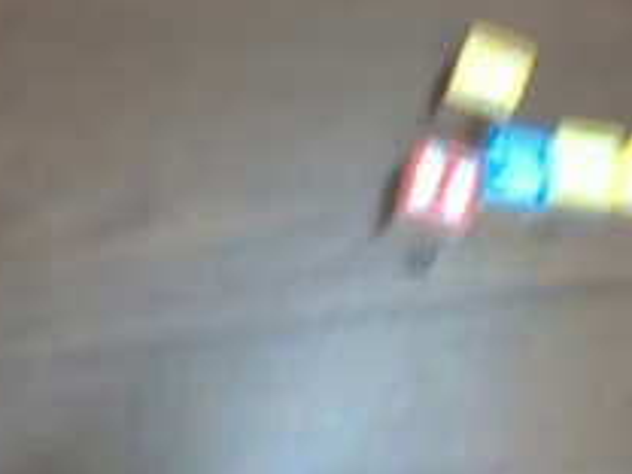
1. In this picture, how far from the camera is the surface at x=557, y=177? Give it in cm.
40.8 cm
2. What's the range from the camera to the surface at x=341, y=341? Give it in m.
0.408 m
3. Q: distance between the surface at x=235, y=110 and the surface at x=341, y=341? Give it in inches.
4.3 in
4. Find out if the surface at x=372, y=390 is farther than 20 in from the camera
no
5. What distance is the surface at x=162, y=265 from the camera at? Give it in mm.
407 mm
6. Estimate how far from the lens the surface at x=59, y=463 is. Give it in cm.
38.1 cm
